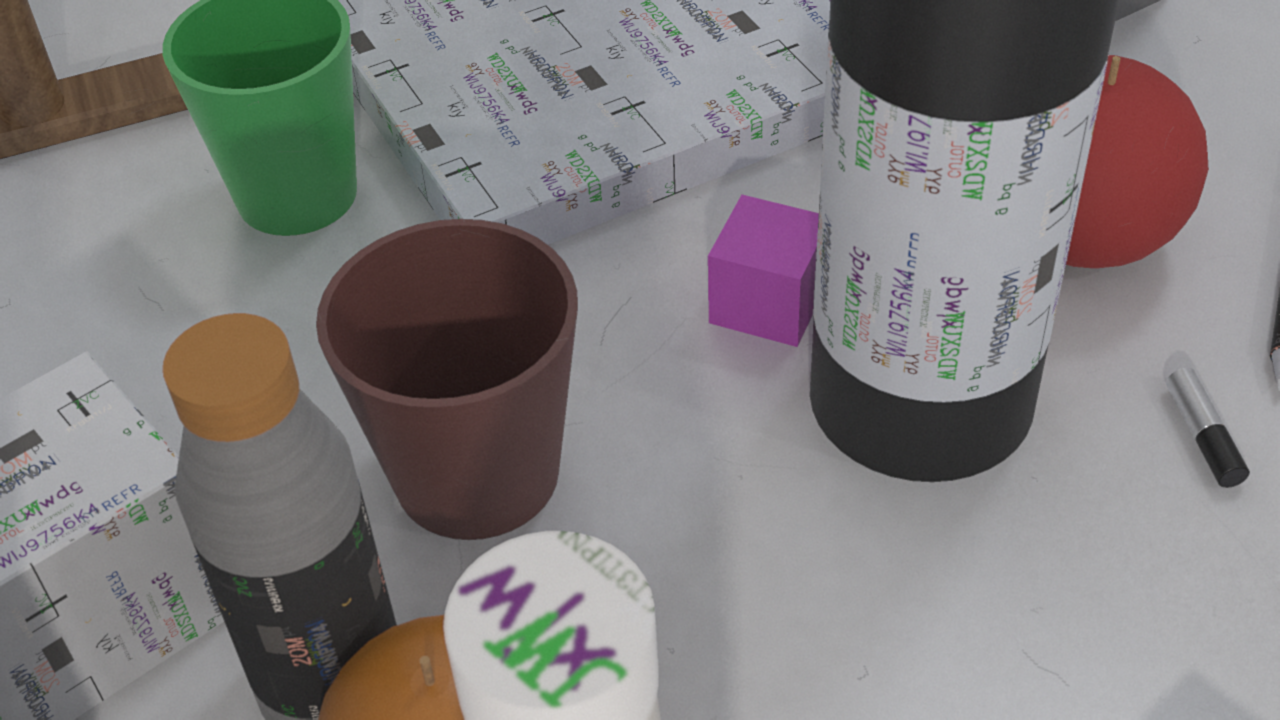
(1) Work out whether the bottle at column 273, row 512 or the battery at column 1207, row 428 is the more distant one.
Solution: The battery, by depth.
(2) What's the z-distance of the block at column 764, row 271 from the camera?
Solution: The camera is 564 mm from the block at column 764, row 271.
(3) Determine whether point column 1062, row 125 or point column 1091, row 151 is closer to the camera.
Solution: The closer one is point column 1062, row 125.
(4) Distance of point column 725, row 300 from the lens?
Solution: The camera is 582 mm from point column 725, row 300.
